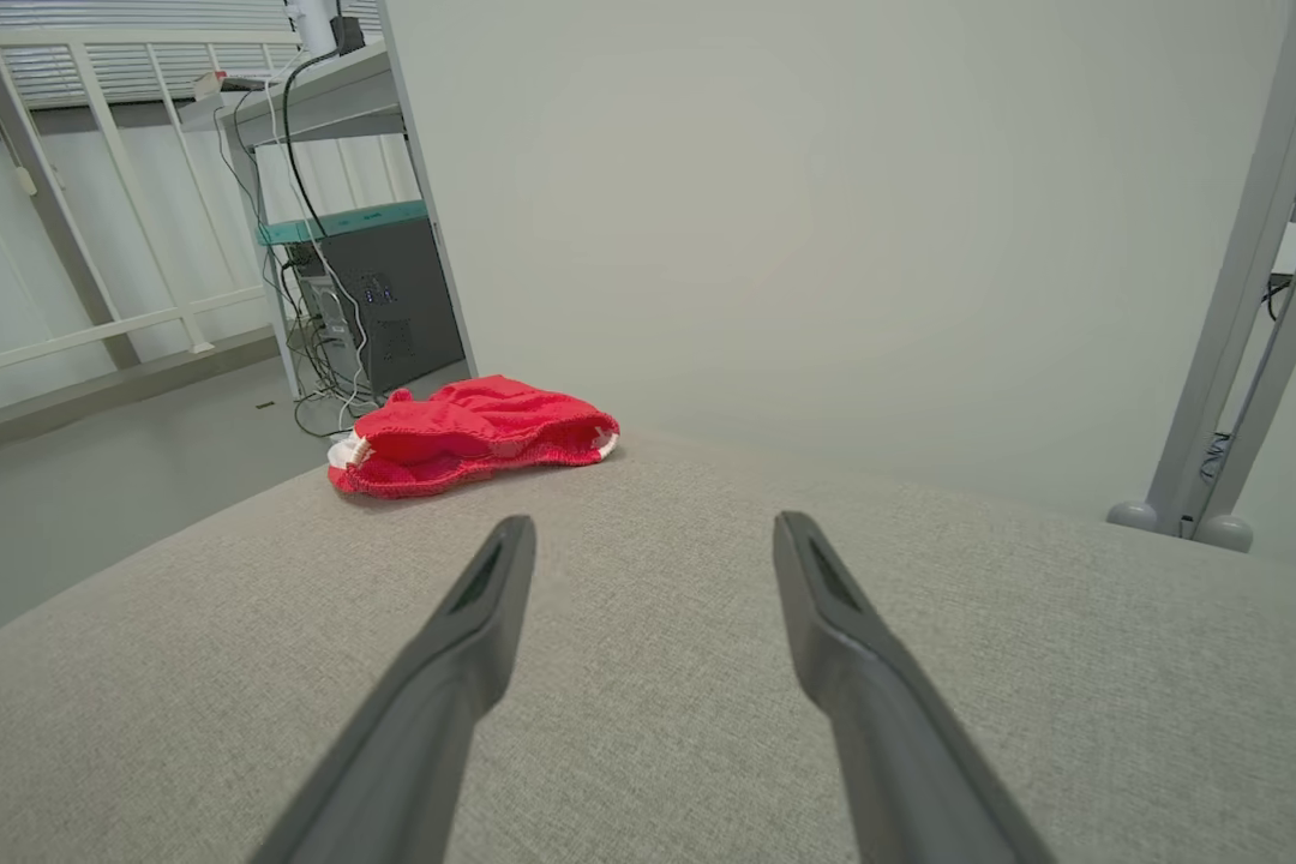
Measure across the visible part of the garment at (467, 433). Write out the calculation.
True size ≈ 22.0 cm
Edges: (329, 455), (605, 413)
Size in pixels = √((605 - 329)² + (455 - 413)²) = 279 px
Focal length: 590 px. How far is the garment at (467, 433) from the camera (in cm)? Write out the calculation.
Depth = focal length · true size / size in pixels = 590 · 22.0 / 279 = 46.5 cm
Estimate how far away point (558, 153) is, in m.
0.768
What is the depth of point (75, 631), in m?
0.343
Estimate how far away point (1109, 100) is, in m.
0.445
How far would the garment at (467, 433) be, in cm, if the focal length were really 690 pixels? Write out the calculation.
Depth = focal length · true size / size in pixels = 690 · 22.0 / 279 = 54.4 cm
